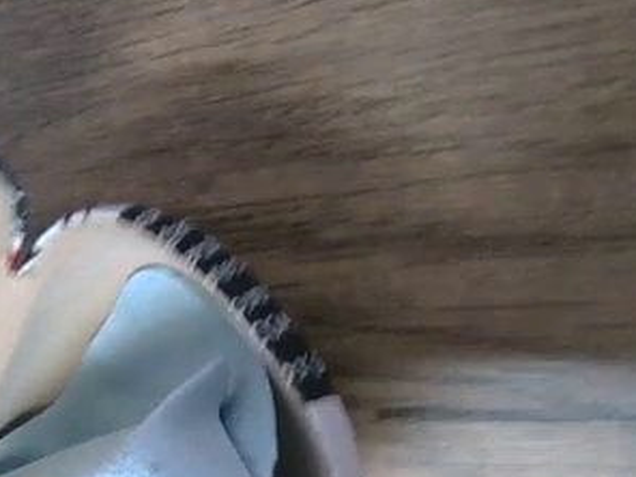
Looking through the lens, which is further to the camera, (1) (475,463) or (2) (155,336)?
(1) (475,463)

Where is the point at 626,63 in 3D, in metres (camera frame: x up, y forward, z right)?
(0.019, 0.096, 0.033)

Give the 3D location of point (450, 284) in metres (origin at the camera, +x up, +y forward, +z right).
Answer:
(-0.006, 0.111, 0.017)

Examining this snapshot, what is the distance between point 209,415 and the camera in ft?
0.313

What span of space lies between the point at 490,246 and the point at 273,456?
0.125 feet

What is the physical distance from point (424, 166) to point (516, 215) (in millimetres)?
13

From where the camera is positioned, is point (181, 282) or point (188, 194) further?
point (188, 194)

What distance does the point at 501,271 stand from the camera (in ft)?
0.354

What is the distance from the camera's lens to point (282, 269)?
121mm

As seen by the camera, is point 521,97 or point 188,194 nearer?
point 521,97

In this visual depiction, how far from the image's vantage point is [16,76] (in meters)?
0.131

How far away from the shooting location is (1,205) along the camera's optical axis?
9.6cm

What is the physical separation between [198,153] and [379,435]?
0.049 m

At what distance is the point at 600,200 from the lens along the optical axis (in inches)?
3.97

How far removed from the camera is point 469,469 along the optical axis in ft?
0.387

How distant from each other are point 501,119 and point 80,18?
0.062 m

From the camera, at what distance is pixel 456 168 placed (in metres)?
0.107

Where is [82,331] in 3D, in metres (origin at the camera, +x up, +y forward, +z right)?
(-0.011, 0.099, -0.028)

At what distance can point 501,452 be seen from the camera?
11.5 cm

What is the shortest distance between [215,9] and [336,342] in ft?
0.159
